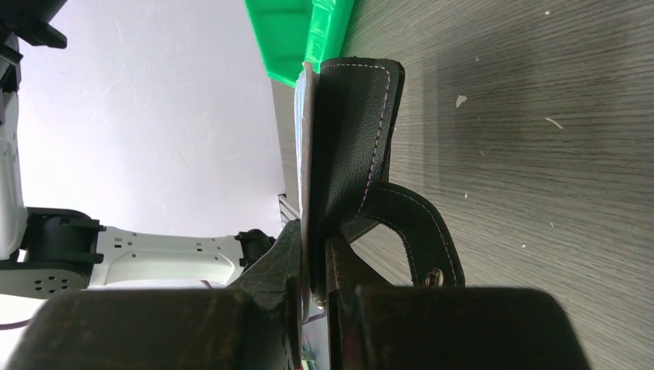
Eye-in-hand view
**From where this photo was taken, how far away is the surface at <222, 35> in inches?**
29.5 in.

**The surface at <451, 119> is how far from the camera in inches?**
8.8 in.

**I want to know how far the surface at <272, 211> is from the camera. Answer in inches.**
34.3 in.

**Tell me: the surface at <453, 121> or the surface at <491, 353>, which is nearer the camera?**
The surface at <491, 353>.

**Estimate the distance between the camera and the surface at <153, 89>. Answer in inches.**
28.5 in.

